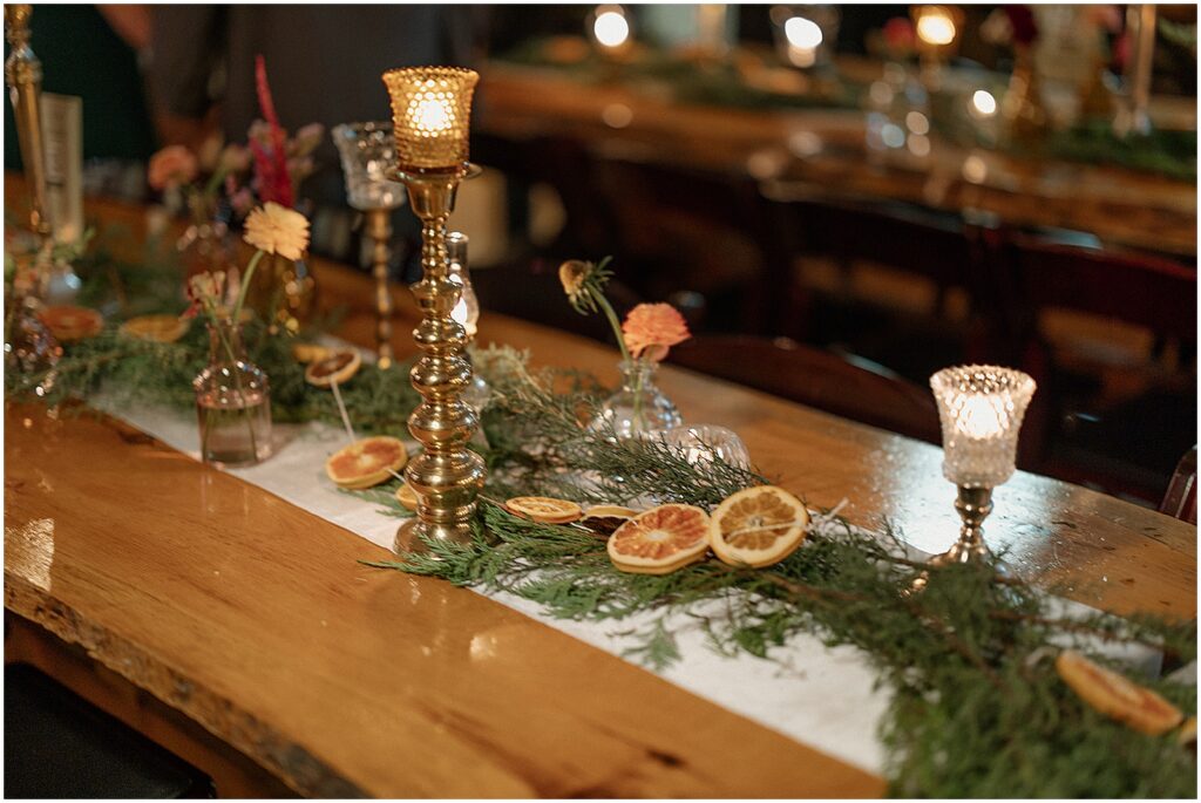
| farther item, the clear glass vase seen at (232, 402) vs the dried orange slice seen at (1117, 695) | The clear glass vase |
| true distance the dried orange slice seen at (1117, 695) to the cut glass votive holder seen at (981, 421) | 0.21 metres |
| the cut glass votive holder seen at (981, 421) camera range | 1.33 metres |
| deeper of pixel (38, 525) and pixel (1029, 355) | Pixel (1029, 355) |
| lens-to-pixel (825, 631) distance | 1.33 metres |
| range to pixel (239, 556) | 1.45 metres |
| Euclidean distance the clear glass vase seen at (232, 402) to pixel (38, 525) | 0.18 metres |
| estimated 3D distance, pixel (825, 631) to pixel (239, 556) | 0.41 metres |
